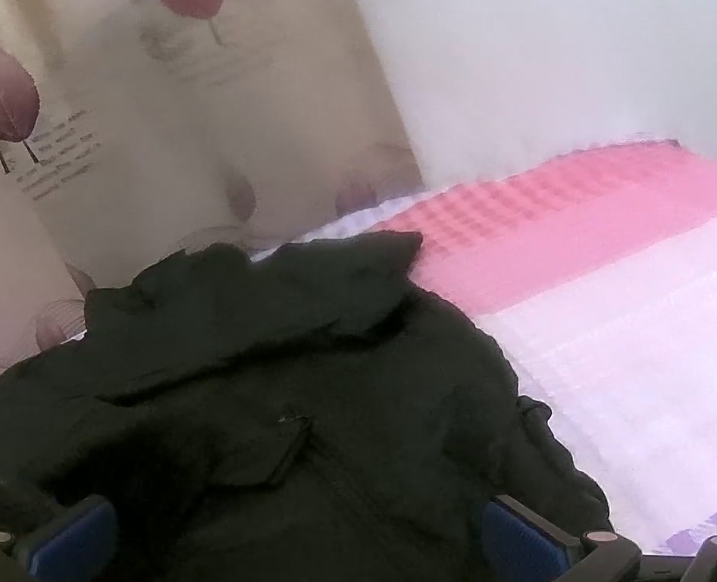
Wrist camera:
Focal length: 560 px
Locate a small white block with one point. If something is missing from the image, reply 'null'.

null

Along the viewing direction, how far away is the beige curtain seen at (3, 126) (m)? If something is missing from the image, reply 'null'.

0.598

